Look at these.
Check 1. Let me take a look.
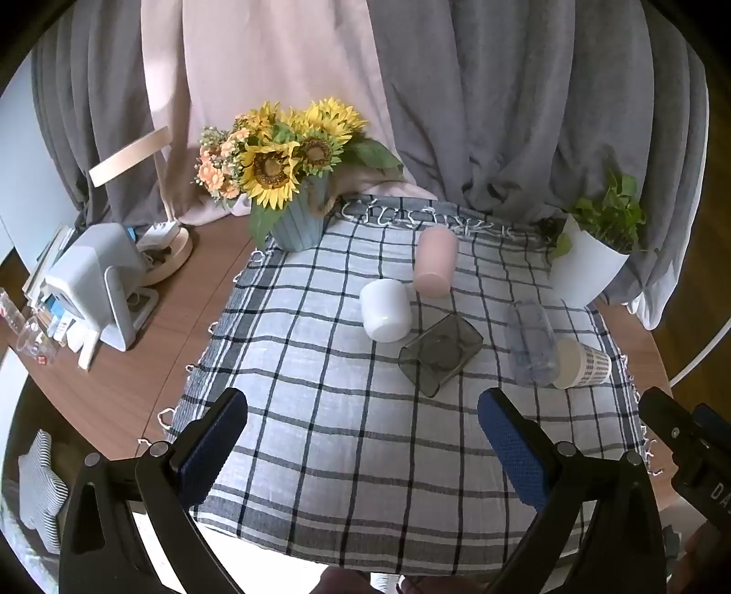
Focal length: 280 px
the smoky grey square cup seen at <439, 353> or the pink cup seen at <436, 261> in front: smoky grey square cup
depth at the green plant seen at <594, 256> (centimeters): 33.6
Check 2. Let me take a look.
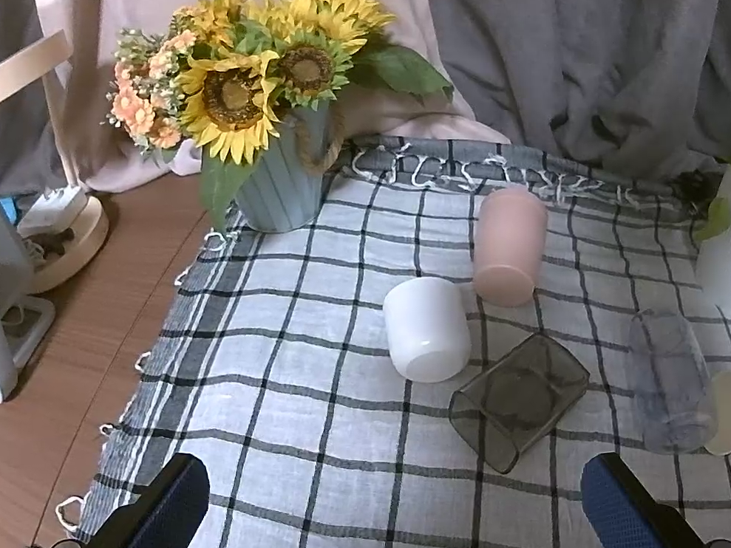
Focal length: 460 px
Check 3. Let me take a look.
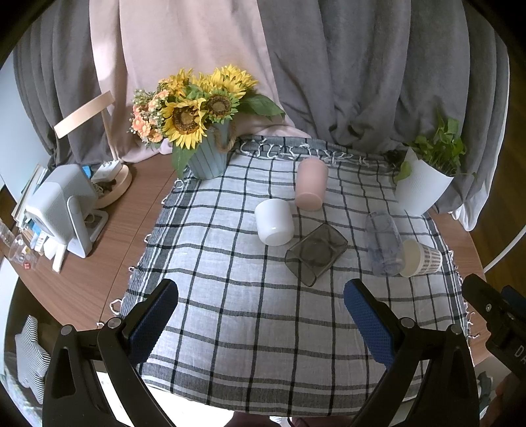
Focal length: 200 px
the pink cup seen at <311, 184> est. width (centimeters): 6.6
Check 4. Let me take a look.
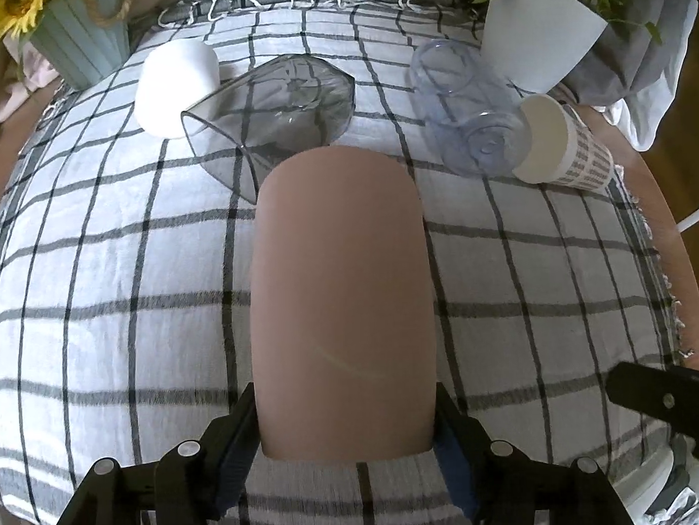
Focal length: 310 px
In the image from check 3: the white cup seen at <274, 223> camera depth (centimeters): 33.3
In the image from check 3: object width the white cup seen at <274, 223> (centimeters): 6.3
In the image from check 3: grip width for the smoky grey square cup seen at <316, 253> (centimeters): 7.4
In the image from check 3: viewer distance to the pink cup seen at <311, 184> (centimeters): 39.3
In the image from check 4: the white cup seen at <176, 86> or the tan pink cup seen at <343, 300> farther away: white cup
